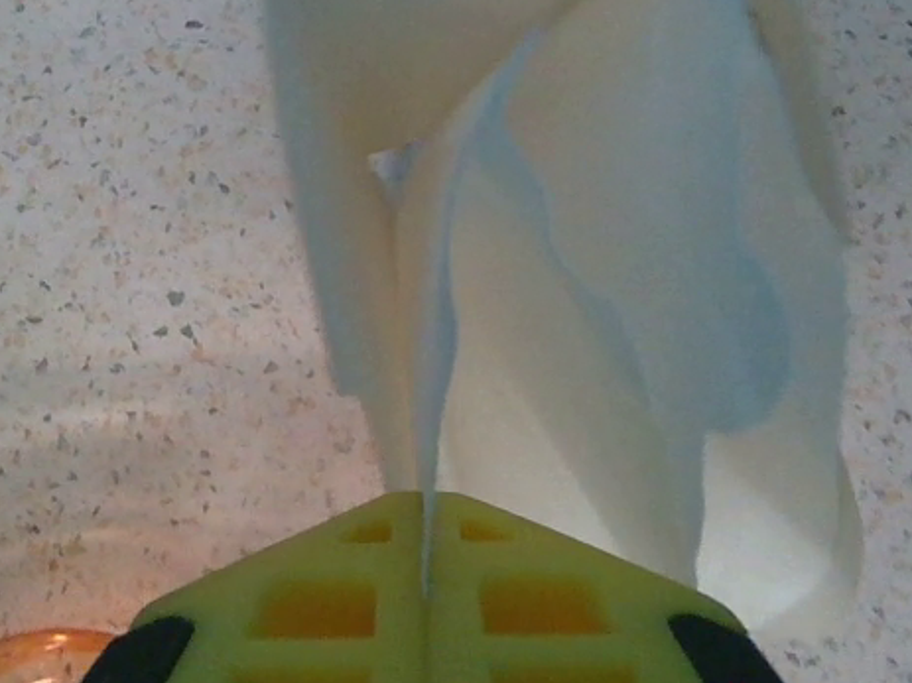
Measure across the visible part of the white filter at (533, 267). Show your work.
Physical size ≈ 12.3 cm
Edge pixels: (322, 312), (840, 204)
Size in the image = √((840 − 322)² + (312 − 204)²) = 529 px
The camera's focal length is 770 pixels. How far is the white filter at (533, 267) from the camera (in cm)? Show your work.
Distance from the camera = focal length × physical size / size in the image = 770 × 12.3 / 529 = 17.9 cm
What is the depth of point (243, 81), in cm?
19.4
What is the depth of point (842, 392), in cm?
17.0
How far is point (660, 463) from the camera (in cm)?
16.5
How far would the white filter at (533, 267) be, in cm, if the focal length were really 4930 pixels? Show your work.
Distance from the camera = focal length × physical size / size in the image = 4930 × 12.3 / 529 = 114.6 cm
